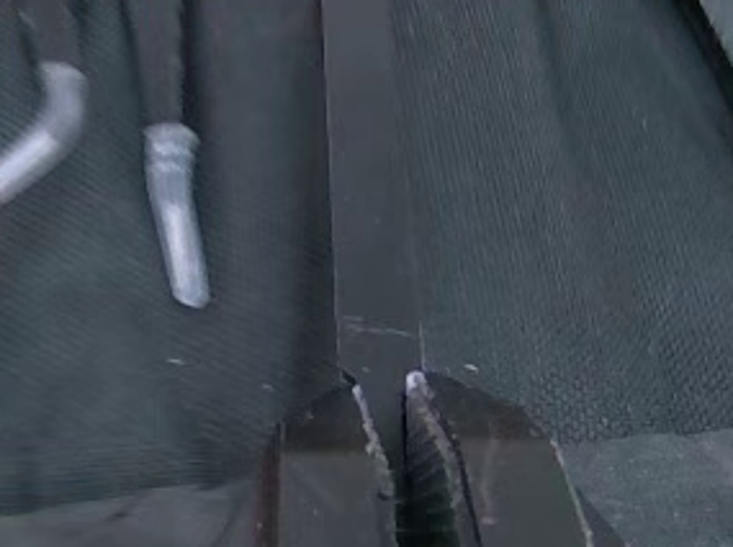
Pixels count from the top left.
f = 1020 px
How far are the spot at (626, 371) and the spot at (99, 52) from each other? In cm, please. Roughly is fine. 9 cm
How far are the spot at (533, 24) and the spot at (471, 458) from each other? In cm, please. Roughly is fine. 11 cm
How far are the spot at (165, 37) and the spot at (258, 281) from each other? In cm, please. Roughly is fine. 4 cm
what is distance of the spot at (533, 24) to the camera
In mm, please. 168 mm
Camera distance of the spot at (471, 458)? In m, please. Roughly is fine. 0.08 m
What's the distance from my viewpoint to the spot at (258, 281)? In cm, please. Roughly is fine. 13 cm
